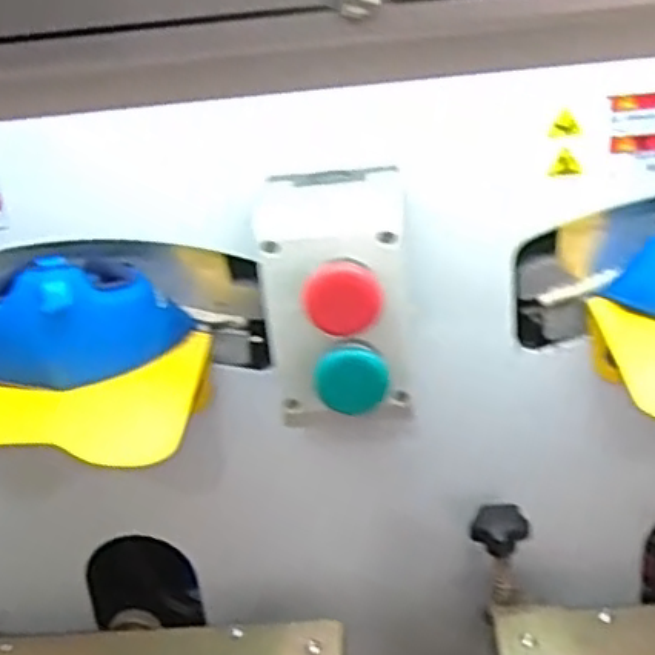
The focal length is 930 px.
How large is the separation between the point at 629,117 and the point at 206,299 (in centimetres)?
26.6

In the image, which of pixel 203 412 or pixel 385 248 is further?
pixel 203 412

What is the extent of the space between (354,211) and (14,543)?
1.121 feet

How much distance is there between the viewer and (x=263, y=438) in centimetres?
60.9

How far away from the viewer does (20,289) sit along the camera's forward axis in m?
0.481

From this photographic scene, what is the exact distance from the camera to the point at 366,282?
44.8cm

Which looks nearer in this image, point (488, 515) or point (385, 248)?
point (385, 248)

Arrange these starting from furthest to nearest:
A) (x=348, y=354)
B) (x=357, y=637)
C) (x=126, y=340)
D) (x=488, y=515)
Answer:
(x=357, y=637), (x=488, y=515), (x=126, y=340), (x=348, y=354)

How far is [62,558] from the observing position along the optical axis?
63.7 centimetres

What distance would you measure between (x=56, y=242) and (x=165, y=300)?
8.4cm

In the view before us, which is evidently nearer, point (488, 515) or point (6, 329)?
point (6, 329)

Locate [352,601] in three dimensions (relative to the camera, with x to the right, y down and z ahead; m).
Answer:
(0.018, 0.191, 0.652)

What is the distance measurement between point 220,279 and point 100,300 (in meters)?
0.099

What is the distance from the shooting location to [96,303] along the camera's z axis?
1.592 feet

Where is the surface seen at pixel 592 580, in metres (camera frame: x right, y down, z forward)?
(0.171, 0.163, 0.601)

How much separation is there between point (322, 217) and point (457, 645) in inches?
14.86

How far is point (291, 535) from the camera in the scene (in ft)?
2.107

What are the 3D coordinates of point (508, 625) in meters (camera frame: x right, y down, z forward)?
(0.111, 0.182, 0.573)

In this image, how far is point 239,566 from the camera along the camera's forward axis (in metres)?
0.653

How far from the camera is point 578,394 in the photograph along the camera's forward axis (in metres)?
0.582

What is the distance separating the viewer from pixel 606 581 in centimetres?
60.5

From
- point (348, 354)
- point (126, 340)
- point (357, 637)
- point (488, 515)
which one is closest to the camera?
point (348, 354)

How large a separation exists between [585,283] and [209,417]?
0.810 ft
